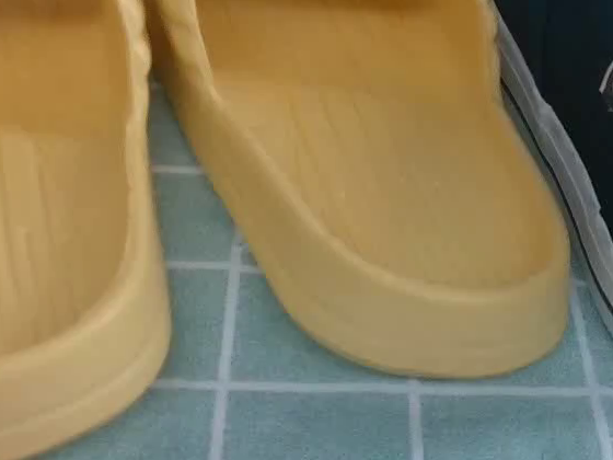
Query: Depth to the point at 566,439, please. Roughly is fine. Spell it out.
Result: Two hundred forty-four millimetres.
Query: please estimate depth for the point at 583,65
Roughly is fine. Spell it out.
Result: Two hundred seventy-four millimetres.
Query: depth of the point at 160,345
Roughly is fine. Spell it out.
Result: Two hundred forty-nine millimetres.
